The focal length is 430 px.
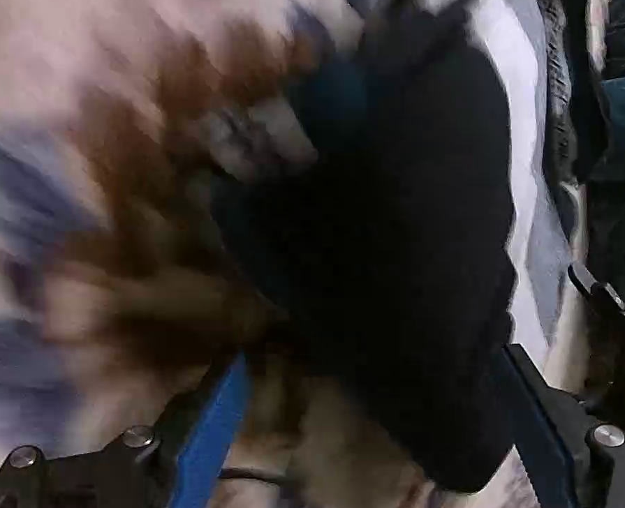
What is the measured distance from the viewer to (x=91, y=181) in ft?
0.342

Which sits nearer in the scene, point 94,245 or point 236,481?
point 94,245

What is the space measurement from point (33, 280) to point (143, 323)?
37 mm

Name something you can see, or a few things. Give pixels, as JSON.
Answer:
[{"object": "sweater", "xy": [402, 209]}]

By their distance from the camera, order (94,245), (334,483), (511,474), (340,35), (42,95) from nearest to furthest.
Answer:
(42,95)
(94,245)
(340,35)
(334,483)
(511,474)

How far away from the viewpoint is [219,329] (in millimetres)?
142

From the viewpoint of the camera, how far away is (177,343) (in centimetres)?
13.2

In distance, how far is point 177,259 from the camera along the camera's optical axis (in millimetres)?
129

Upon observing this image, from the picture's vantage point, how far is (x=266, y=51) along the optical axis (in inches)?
5.06

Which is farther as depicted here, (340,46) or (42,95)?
(340,46)

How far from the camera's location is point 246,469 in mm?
157

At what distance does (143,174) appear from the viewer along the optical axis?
4.52 inches

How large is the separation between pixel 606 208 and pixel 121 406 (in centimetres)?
59.6

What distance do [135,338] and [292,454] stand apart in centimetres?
9.2

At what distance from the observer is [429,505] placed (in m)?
0.274

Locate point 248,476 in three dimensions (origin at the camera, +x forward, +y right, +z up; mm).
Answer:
(158, -28, -91)

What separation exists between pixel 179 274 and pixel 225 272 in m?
0.017

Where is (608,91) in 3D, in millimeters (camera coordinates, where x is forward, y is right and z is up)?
(459, 406, 226)
